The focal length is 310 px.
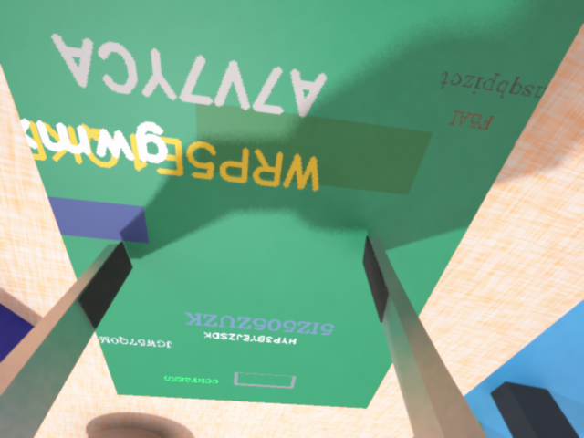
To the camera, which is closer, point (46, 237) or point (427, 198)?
point (427, 198)

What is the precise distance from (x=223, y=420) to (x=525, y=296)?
22.1 cm

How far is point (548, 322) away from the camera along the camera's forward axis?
17.6 centimetres

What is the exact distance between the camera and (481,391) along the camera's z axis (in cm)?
150.6

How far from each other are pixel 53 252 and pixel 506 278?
21.7 cm

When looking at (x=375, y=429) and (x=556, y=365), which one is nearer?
(x=375, y=429)

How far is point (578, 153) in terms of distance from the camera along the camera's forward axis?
4.68 inches

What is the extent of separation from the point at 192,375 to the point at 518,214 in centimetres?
17.8

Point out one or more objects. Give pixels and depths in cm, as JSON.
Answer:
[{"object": "book", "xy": [270, 169], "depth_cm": 10.1}]

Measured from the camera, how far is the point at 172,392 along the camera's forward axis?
0.180m

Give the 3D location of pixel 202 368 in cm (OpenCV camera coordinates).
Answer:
(-4.7, 7.9, 16.6)

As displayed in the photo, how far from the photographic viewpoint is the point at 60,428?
245 millimetres

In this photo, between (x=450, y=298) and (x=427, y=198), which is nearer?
(x=427, y=198)

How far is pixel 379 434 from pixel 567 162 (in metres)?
0.243

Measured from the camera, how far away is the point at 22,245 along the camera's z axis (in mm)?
141

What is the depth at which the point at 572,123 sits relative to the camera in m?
0.112

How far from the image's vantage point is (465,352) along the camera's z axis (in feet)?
0.630

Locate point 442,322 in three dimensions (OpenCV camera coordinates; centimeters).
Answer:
(8.4, 5.8, 17.5)
